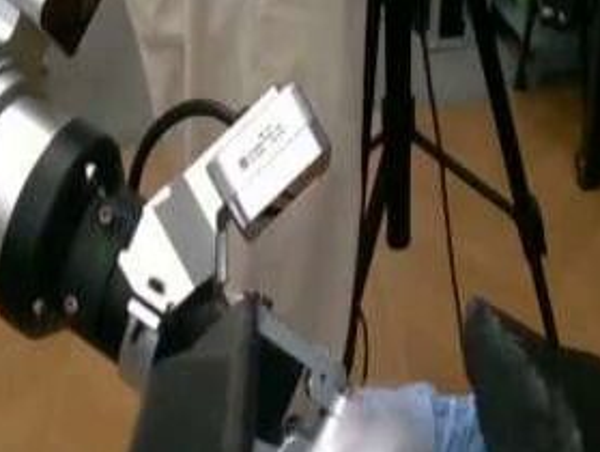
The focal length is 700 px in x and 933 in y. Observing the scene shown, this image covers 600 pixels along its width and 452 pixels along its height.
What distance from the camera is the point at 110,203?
267mm

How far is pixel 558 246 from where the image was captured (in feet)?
5.984

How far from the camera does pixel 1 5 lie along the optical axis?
0.276 meters

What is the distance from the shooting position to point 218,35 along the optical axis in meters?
0.705

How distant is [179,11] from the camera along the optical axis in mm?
711

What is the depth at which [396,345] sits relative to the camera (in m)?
1.606

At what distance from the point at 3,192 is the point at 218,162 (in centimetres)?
8.0

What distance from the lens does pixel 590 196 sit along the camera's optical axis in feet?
6.506

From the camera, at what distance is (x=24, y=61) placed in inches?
10.98

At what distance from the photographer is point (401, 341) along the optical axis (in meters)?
1.614

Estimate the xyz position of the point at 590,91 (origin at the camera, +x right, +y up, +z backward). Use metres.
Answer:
(0.784, 0.266, -1.935)

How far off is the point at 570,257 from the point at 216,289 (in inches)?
66.85

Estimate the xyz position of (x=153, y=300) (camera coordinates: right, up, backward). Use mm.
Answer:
(-52, -20, -248)

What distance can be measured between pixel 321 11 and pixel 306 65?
40 mm

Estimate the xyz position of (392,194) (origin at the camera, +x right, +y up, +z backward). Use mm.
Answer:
(128, 30, -972)
